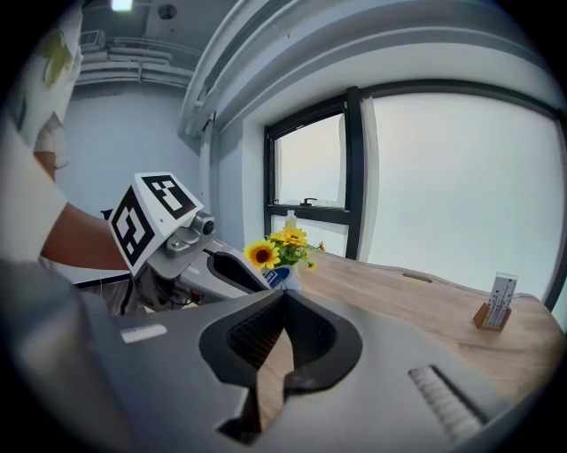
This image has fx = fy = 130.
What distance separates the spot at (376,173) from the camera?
Around 69.6 cm.

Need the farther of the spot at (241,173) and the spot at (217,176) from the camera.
The spot at (217,176).

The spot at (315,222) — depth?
Around 104.3 cm.

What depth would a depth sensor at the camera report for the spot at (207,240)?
Around 14.8 cm.

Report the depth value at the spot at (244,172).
Around 114.5 cm.

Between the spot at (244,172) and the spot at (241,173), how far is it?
Around 2.5 cm.

